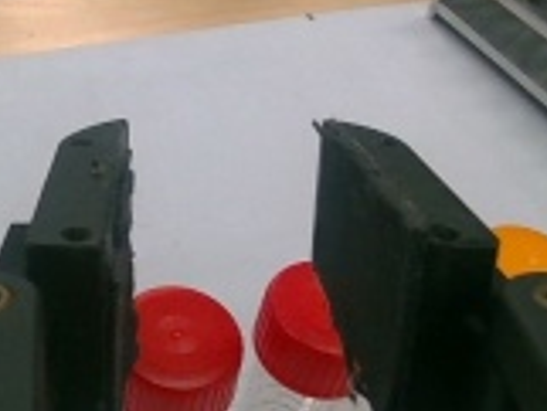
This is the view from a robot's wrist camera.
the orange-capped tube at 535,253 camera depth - 0.150 m
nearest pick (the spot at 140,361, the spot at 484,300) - the spot at 484,300
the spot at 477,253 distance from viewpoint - 0.080 m
